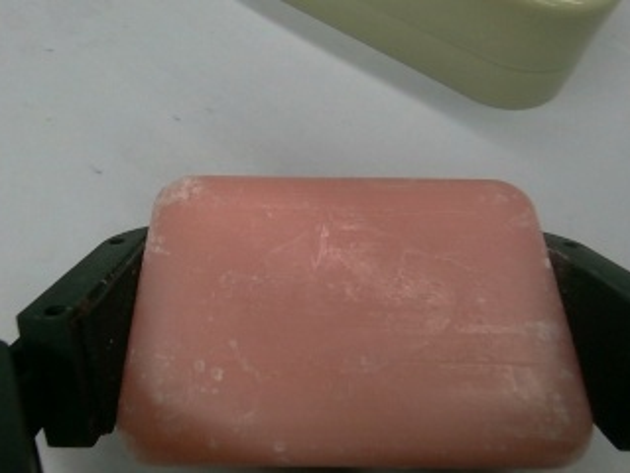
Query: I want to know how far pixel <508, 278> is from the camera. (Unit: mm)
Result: 72 millimetres
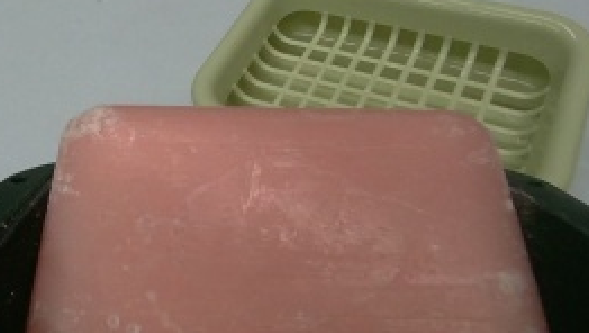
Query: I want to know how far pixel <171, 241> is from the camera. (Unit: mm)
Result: 68 millimetres
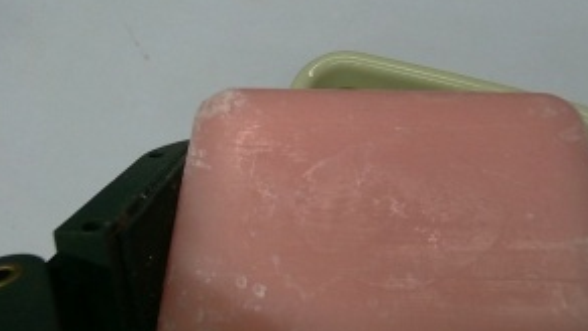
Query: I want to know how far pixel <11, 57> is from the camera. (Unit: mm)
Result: 279 millimetres
